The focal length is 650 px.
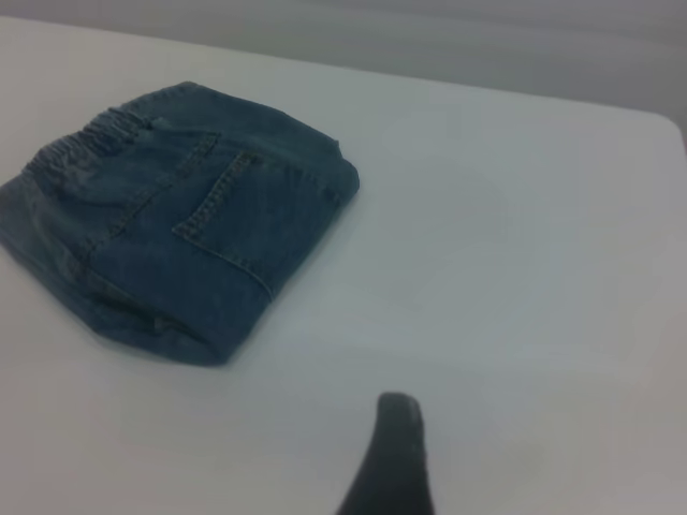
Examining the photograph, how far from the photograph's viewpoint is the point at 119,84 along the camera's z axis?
2.353 feet

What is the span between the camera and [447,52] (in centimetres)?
79.5

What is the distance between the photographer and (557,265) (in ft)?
1.891

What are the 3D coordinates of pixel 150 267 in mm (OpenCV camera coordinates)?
(-144, 3, 504)

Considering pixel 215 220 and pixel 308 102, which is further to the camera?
pixel 308 102

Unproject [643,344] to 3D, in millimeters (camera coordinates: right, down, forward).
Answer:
(244, 64, 527)

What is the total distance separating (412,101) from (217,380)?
397mm

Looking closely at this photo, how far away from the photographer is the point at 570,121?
70.9 centimetres

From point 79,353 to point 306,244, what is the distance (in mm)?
194

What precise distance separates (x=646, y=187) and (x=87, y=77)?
1.957 feet

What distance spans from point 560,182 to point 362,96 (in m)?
0.233

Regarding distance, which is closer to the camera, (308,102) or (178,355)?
(178,355)

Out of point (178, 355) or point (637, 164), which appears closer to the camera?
point (178, 355)

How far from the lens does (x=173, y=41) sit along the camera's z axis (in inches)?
30.30

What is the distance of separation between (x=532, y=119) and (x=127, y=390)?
0.498 metres

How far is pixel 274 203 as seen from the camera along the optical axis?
562 millimetres

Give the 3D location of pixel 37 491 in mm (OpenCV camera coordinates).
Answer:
(-193, 146, 423)

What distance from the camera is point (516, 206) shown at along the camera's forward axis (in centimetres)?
62.1

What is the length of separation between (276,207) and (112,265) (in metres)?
0.142

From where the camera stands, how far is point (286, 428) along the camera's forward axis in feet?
1.511

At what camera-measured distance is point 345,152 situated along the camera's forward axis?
2.158 feet
